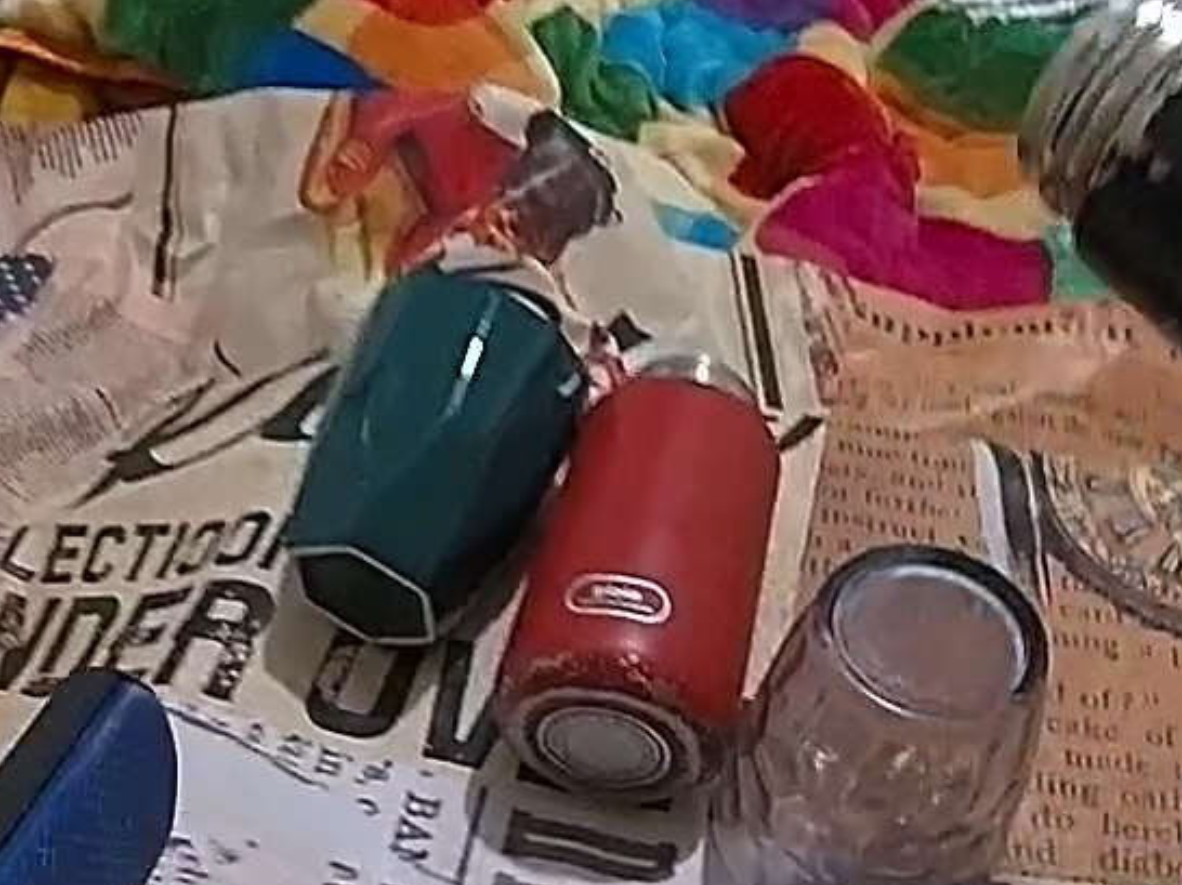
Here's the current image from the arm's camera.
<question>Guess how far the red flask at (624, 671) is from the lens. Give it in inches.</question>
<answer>11.6 inches from the camera.</answer>
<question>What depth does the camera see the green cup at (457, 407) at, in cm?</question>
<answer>34.8 centimeters, roughly.</answer>
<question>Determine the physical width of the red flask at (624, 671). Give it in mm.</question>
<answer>Around 57 millimeters, I'd say.</answer>
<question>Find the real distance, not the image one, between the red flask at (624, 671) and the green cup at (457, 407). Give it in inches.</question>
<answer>About 3.6 inches apart.</answer>
